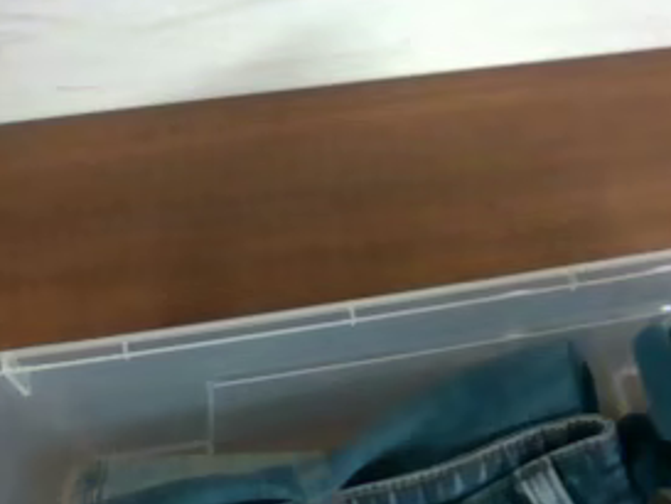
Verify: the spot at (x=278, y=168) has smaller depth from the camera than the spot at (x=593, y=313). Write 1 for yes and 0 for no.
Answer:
0
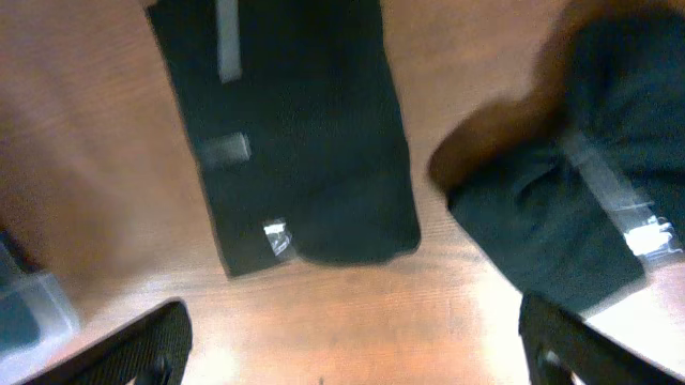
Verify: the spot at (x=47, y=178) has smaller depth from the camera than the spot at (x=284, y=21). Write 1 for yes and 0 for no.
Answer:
0
